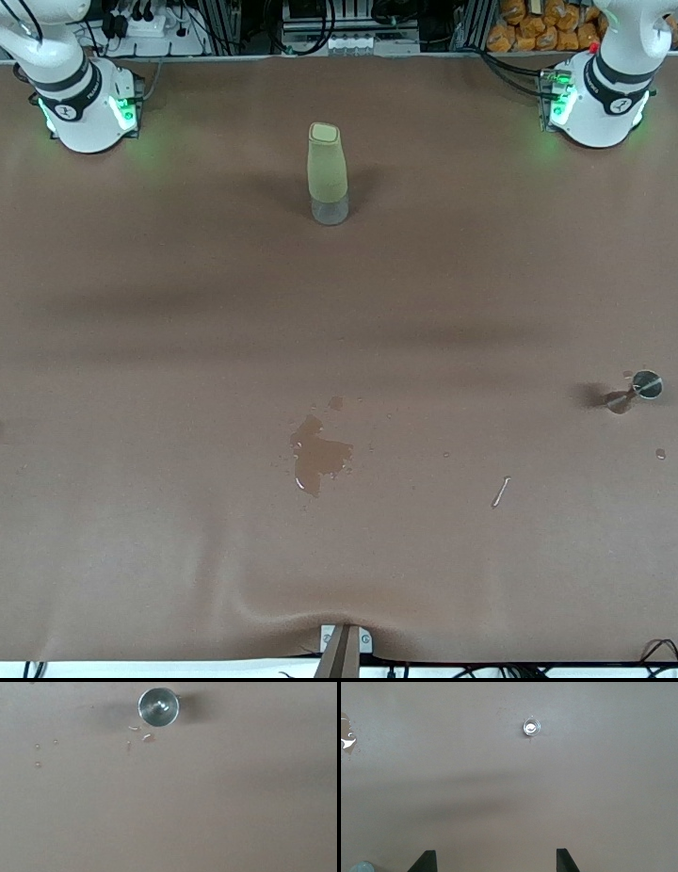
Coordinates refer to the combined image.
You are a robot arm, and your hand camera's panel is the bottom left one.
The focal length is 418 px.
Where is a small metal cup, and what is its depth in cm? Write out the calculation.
Pixel: (158, 707)
Edge pixels: (137, 707), (179, 707)
Apparent span = 179 − 137 = 42 px
Physical span ≈ 6.1 cm
Depth = focal length × physical span / apparent span = 418 × 6.1 / 42 = 60.7 cm
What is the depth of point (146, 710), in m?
0.604
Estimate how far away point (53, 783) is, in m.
0.632
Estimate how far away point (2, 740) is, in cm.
62.0
